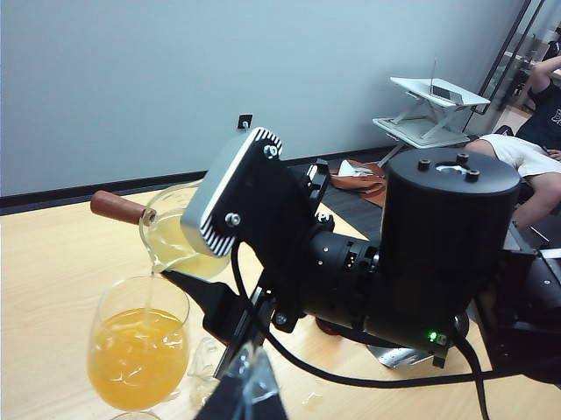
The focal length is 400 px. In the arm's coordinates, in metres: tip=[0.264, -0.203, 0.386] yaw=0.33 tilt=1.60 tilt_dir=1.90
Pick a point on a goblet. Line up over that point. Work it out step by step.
Goblet: at (138, 351)
Where the gripper would land: below the image
Gap right in the image ~ -0.069 m
Gap up in the image ~ 0.140 m
Image right, in the arm's axes = (cos(yaw), sin(yaw)) = (cos(0.33), sin(0.33)) = (0.946, 0.324)
Image up, in the arm's axes = (-sin(yaw), cos(yaw)) = (-0.324, 0.946)
Move = gap right * image right + gap up * image up = -0.069 * (0.946, 0.324) + 0.140 * (-0.324, 0.946) = (-0.111, 0.110) m
New position = tip + move = (0.264, -0.203) + (-0.111, 0.110) = (0.153, -0.093) m
Length of the move = sqrt((-0.111)**2 + 0.110**2) = 0.156 m
Lined up already (within 0.02 m)? 0.156 >= 0.02, so no
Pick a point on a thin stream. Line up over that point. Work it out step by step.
Thin stream: at (150, 294)
Where the gripper would land: below the image
Gap right in the image ~ -0.076 m
Gap up in the image ~ 0.183 m
Image right, in the arm's axes = (cos(yaw), sin(yaw)) = (cos(0.33), sin(0.33)) = (0.946, 0.324)
Image up, in the arm's axes = (-sin(yaw), cos(yaw)) = (-0.324, 0.946)
Move = gap right * image right + gap up * image up = -0.076 * (0.946, 0.324) + 0.183 * (-0.324, 0.946) = (-0.131, 0.148) m
New position = tip + move = (0.264, -0.203) + (-0.131, 0.148) = (0.133, -0.055) m
Length of the move = sqrt((-0.131)**2 + 0.148**2) = 0.198 m
Lined up already (within 0.02 m)? 0.198 >= 0.02, so no
